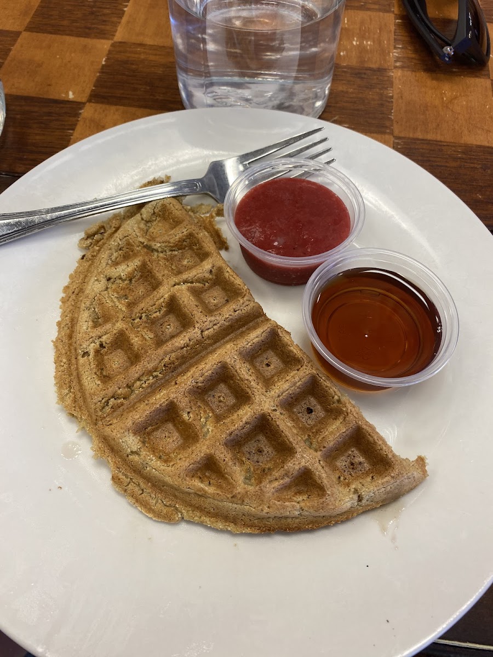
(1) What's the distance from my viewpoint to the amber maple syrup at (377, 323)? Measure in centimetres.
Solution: Along the camera's viewing axis, the amber maple syrup at (377, 323) is 26 centimetres out.
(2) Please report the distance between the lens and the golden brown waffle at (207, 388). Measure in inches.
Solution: Seen from the camera, the golden brown waffle at (207, 388) lies at a depth of 10 inches.
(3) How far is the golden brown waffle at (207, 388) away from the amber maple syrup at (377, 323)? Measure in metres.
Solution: distance from the golden brown waffle at (207, 388) to the amber maple syrup at (377, 323) is roughly 0.07 metres
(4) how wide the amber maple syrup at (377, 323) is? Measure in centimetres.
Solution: The amber maple syrup at (377, 323) is approximately 5 centimetres in width.
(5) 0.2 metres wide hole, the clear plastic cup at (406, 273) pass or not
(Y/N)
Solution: Y.
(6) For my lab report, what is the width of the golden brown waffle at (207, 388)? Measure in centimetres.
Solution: A gripper closing on the golden brown waffle at (207, 388) needs an opening of about 9 centimetres.
